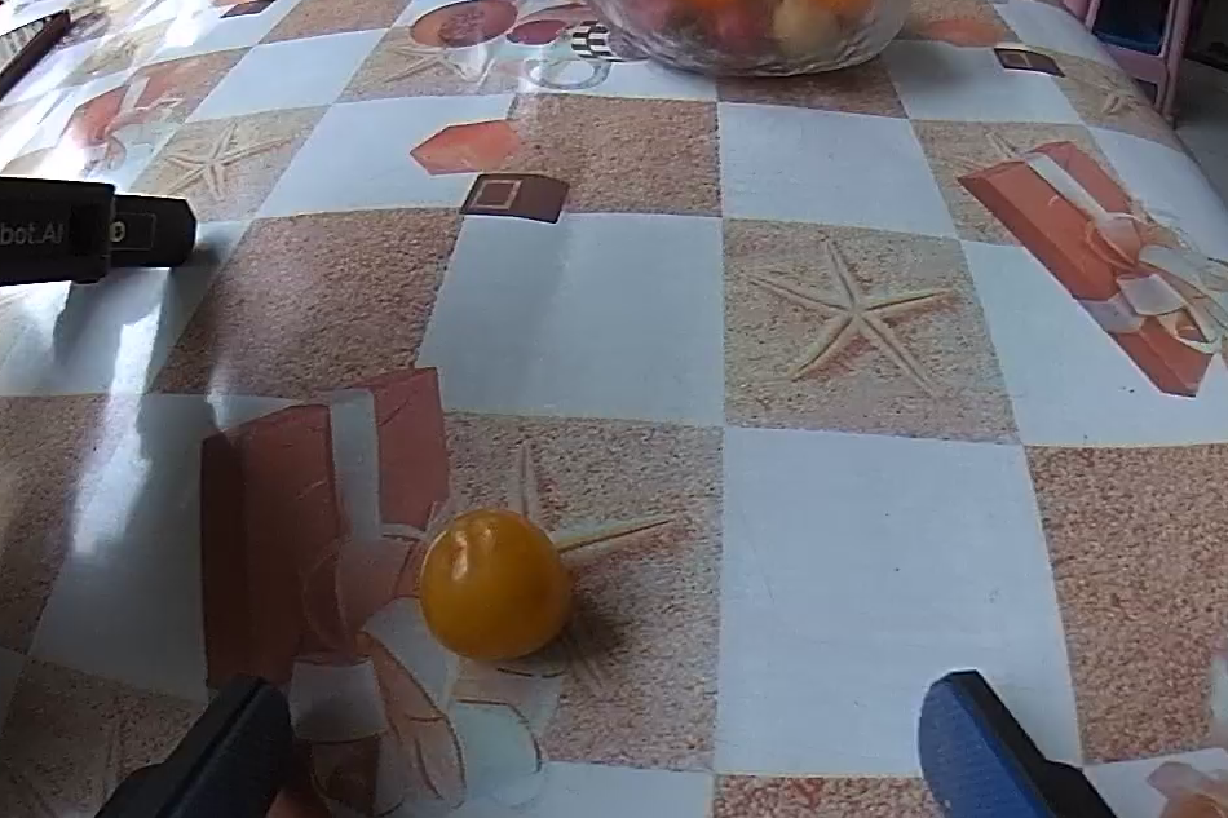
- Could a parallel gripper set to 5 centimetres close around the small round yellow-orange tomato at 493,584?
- yes
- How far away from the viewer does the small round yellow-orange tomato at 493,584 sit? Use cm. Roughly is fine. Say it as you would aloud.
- eleven centimetres
